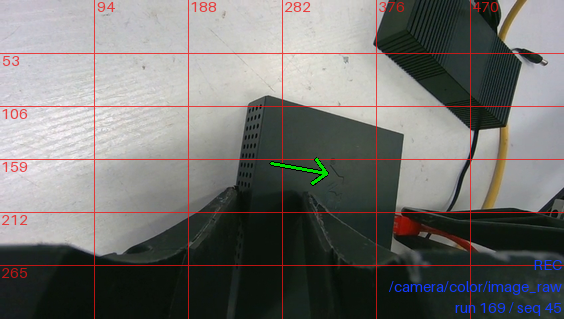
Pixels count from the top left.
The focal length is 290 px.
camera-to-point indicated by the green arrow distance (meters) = 0.159
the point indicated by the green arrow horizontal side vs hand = right
